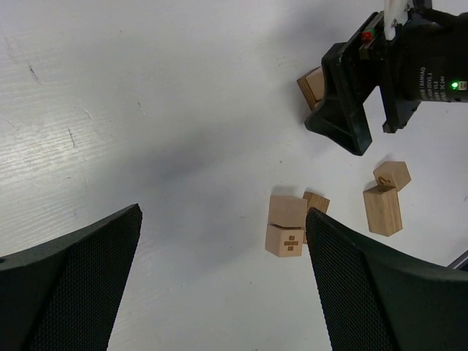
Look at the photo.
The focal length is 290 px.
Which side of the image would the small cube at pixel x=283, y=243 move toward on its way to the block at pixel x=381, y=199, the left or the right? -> Right.
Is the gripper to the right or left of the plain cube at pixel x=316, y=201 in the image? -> Left.
